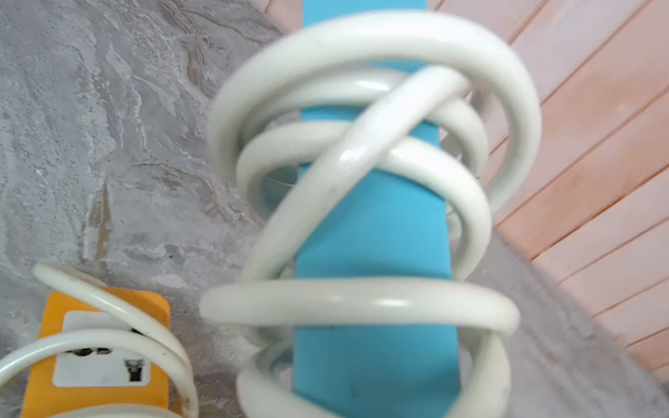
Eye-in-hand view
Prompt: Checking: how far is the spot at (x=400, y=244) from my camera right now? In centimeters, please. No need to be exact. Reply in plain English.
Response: The estimated depth of the spot at (x=400, y=244) from the camera is 8cm.

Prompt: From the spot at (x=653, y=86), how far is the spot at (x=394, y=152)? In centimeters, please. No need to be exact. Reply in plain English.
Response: The Euclidean distance from the spot at (x=653, y=86) to the spot at (x=394, y=152) measures 44cm.

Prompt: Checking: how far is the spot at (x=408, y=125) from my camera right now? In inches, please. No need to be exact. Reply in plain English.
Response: Seen from the camera, the spot at (x=408, y=125) lies at a depth of 3in.

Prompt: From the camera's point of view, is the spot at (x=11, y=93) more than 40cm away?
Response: no

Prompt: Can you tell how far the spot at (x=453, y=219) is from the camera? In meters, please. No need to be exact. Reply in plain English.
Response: The camera sees the spot at (x=453, y=219) at a depth of 0.09m.

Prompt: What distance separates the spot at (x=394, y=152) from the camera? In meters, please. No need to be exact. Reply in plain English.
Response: The spot at (x=394, y=152) is at a depth of 0.08m.

